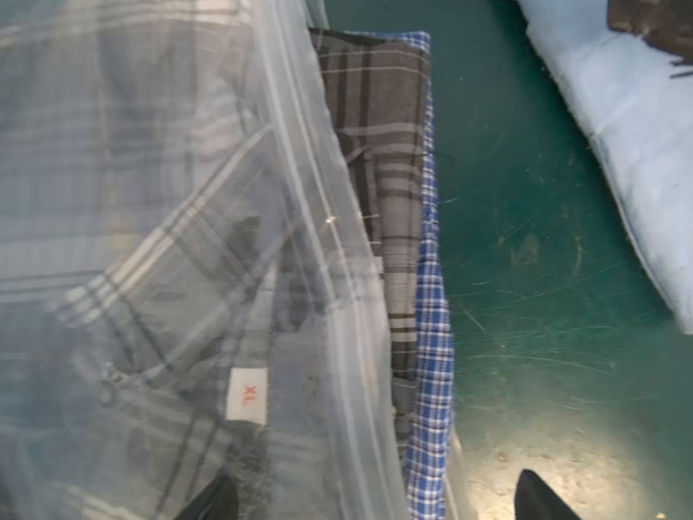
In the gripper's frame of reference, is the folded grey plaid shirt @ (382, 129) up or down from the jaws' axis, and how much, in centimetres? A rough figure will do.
7 cm up
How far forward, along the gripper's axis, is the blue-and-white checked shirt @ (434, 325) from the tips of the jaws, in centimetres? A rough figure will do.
6 cm
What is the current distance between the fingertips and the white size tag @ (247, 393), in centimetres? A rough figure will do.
6 cm
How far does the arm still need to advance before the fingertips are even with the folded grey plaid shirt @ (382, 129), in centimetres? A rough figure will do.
9 cm
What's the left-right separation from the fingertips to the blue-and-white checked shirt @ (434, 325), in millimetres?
26 mm right
